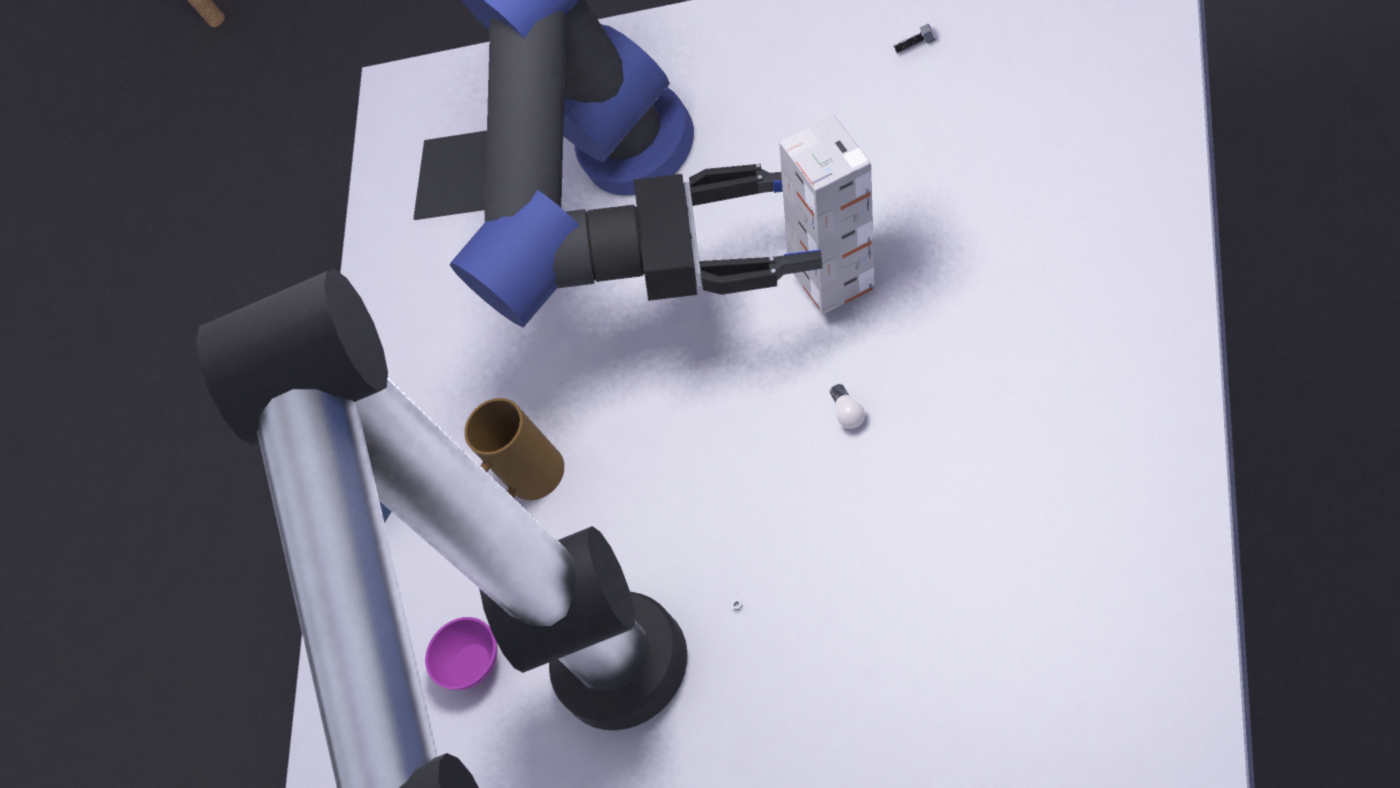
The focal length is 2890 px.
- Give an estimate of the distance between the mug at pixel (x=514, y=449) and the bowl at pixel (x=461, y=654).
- 0.22 m
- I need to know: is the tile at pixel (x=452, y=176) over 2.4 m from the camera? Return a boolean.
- True
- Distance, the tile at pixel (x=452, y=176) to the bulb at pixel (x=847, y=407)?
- 0.63 m
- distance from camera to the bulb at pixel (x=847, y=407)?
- 2.94 m
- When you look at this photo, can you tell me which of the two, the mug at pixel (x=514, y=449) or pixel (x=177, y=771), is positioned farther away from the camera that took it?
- Pixel (x=177, y=771)
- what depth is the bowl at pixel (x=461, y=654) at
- 3.01 m
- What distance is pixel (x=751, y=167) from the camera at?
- 2.98 m
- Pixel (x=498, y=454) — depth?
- 2.98 m
